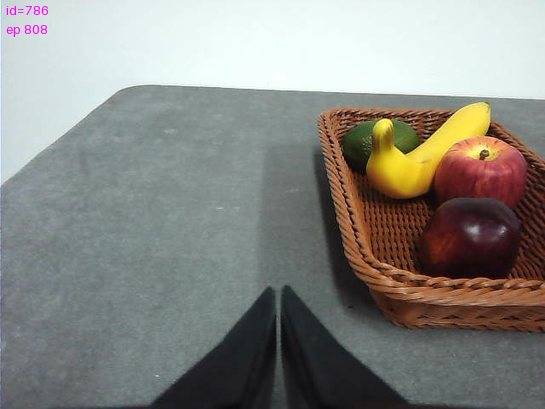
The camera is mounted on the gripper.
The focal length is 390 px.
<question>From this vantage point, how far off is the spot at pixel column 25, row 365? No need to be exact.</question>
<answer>0.23 m</answer>
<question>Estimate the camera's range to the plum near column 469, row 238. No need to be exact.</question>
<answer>0.25 m</answer>
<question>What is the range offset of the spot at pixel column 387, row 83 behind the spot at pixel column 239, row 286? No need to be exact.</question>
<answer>0.42 m</answer>
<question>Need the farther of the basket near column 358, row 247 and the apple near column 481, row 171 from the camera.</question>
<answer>the apple</answer>
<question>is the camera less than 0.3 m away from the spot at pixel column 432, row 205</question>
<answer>no</answer>
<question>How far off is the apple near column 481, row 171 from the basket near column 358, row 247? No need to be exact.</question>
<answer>0.14 m</answer>
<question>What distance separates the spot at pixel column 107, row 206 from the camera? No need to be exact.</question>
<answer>0.37 m</answer>
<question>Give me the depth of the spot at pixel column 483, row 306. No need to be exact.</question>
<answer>0.21 m</answer>
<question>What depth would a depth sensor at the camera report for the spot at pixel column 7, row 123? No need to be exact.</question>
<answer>0.73 m</answer>
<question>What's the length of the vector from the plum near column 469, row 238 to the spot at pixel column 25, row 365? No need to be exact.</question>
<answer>0.28 m</answer>
